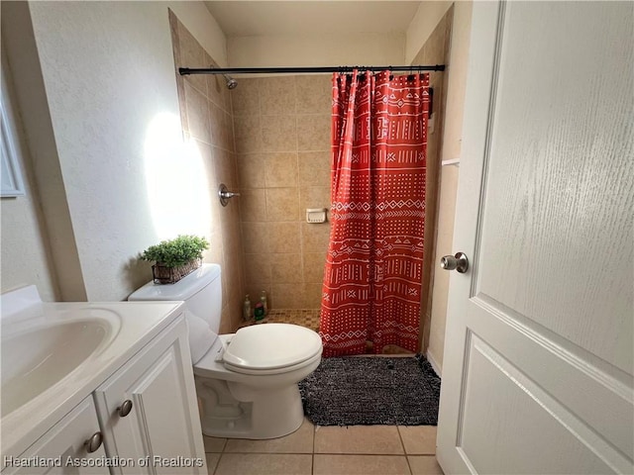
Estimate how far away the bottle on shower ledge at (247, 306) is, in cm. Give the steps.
Edges: (246, 294), (248, 321)
Physical span ≈ 24.7 cm
Span in the image = √((248 - 246)² + (321 - 294)²) = 27 px
Focal length ≈ 270 px
Distance from the camera = focal length × physical span / span in the image = 270 × 24.7 / 27 = 247.0 cm
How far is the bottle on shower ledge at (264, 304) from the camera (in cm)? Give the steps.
Edges: (263, 290), (266, 315)
Physical span ≈ 23.5 cm
Span in the image = √((266 - 263)² + (315 - 290)²) = 25 px
Distance from the camera = focal length × physical span / span in the image = 270 × 23.5 / 25 = 253.8 cm
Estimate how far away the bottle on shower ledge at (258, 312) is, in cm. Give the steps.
Edges: (258, 302), (260, 322)
Physical span ≈ 18.2 cm
Span in the image = √((260 - 258)² + (322 - 302)²) = 20 px
Distance from the camera = focal length × physical span / span in the image = 270 × 18.2 / 20 = 245.7 cm
